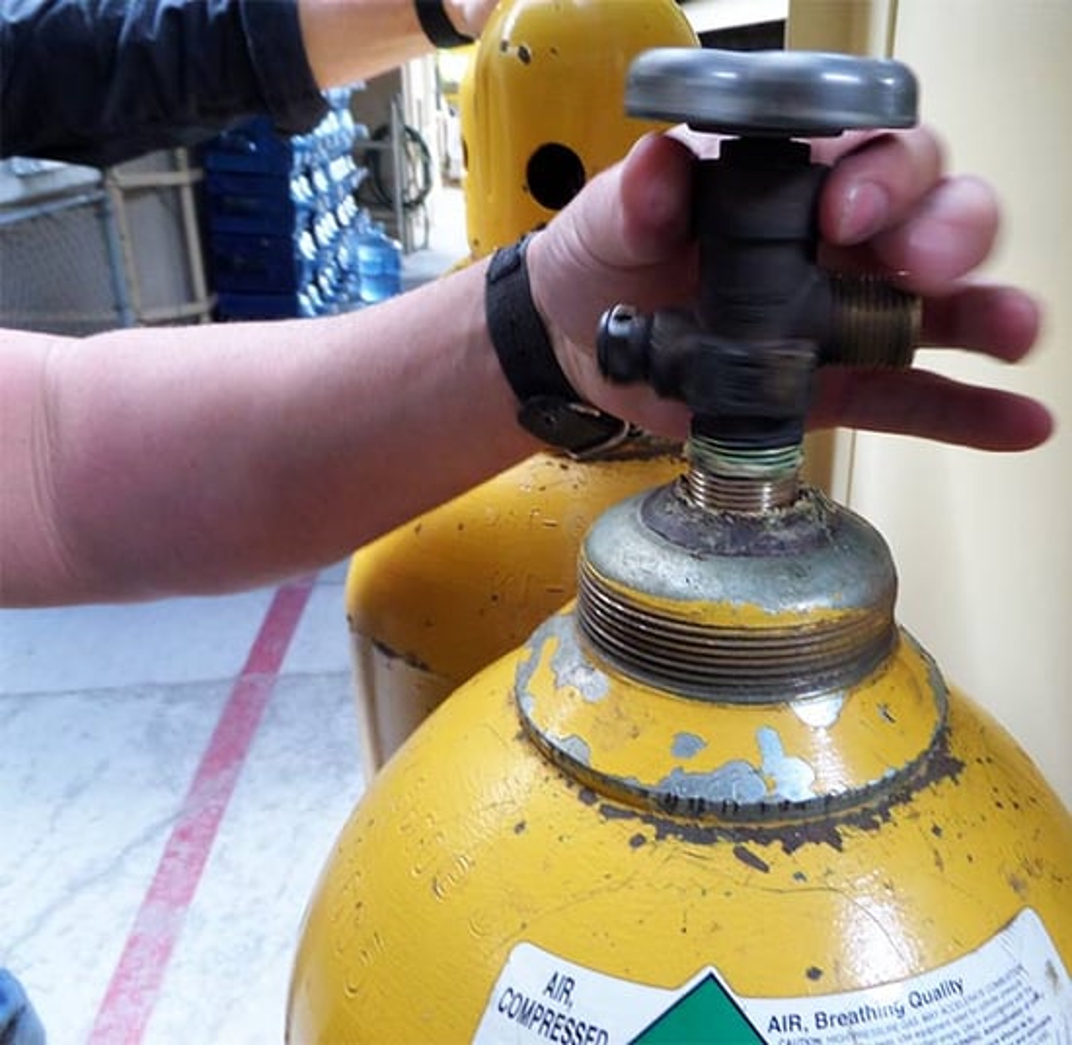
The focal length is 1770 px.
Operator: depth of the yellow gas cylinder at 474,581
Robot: 100.8 centimetres
